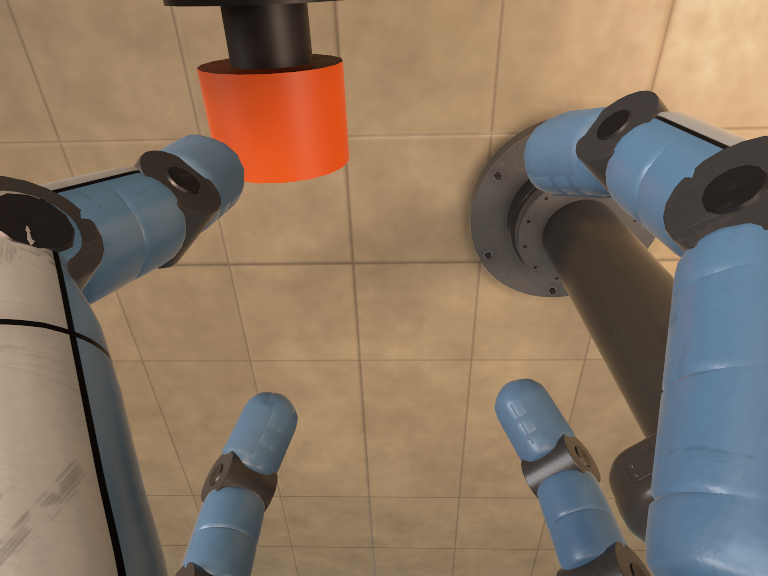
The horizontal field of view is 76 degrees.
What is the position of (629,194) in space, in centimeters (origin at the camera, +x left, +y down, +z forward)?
(-4.0, -1.5, 8.0)

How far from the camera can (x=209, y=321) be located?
1.486 m

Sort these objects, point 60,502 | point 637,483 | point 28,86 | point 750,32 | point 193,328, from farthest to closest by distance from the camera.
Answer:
point 193,328 → point 28,86 → point 750,32 → point 637,483 → point 60,502

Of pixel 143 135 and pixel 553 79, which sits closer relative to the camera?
pixel 553 79

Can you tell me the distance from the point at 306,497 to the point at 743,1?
198.9 centimetres

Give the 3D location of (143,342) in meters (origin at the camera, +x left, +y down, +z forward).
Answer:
(0.754, 0.171, 1.537)

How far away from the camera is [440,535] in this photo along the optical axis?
2047 mm

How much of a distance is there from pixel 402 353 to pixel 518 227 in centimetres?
57.6

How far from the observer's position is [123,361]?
158.1 cm

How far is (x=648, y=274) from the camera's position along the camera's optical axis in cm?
82.2

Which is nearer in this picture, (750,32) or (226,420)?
(750,32)

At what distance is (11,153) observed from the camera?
1225mm

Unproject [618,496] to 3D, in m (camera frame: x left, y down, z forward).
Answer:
(-0.289, 0.257, 0.604)

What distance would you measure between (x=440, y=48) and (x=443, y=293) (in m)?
0.638

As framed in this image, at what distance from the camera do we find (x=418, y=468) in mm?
1823

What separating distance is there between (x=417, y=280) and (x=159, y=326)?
0.802 m

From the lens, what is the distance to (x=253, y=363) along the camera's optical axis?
1.571 m

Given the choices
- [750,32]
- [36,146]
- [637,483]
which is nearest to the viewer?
[637,483]

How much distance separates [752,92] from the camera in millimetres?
1103

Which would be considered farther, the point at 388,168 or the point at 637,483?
the point at 388,168

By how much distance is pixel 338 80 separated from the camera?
0.680ft

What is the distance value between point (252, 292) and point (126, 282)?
1.391 metres

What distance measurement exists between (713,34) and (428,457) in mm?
1478
